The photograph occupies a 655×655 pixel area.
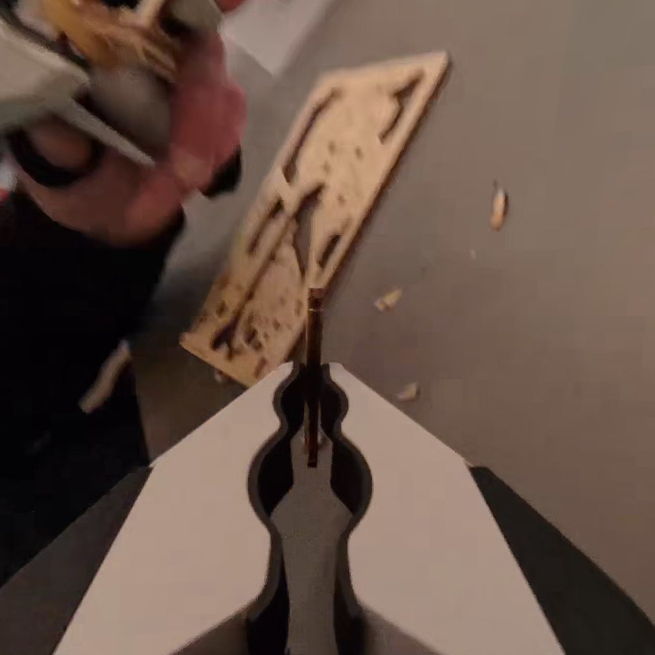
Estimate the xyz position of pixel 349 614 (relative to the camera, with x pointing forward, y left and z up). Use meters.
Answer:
(0.067, -0.003, -0.040)

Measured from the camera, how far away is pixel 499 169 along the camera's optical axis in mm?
204

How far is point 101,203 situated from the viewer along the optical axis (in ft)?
0.825

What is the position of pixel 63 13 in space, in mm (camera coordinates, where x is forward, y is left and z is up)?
(117, 53, 61)

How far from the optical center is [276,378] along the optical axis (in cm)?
12.1

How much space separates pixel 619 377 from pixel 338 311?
11.7 centimetres

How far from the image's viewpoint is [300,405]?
0.124 m

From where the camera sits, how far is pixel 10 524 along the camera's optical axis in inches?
9.63

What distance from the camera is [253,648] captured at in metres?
0.064

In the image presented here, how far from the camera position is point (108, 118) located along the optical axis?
215 mm

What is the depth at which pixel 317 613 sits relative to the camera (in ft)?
0.548

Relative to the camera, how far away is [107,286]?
11.99 inches

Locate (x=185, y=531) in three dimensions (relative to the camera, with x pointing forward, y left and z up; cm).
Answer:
(7.6, 2.2, -3.2)

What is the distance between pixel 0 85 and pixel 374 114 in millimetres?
168
